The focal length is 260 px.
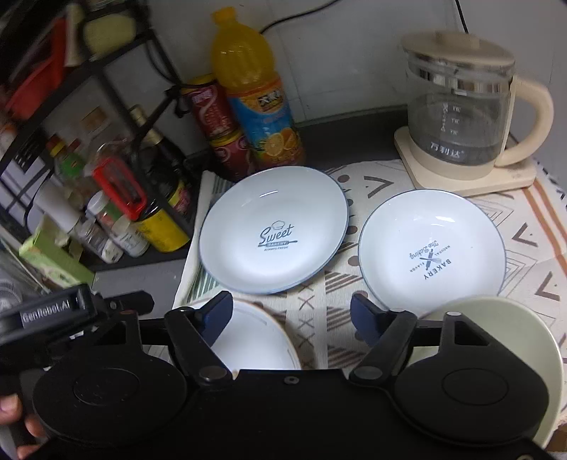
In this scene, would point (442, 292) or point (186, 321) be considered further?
point (442, 292)

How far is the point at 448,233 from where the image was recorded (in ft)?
0.919

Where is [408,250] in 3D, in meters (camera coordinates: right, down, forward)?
(0.137, 0.020, 0.287)

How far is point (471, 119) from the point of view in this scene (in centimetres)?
22.5

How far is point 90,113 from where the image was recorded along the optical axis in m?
0.227

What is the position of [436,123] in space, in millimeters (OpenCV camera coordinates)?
(171, -129, 258)

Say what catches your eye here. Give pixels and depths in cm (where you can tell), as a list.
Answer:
- orange drink bottle [255,95]: 30.5 cm
- pale green bowl [514,346]
- glass kettle [461,113]
- large white flower plate [255,339]: 26.7 cm

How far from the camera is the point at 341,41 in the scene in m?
0.316

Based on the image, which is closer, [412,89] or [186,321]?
[186,321]

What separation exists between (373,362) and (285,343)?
7.88 inches

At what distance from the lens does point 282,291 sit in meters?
0.307

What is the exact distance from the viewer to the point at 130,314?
3.11 inches

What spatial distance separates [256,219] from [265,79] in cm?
19.6

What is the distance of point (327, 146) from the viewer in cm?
42.7

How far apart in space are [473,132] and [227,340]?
1.222 ft

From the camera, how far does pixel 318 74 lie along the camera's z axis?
36.6 centimetres

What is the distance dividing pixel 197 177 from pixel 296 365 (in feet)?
1.029

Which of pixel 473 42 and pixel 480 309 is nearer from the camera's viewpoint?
pixel 480 309
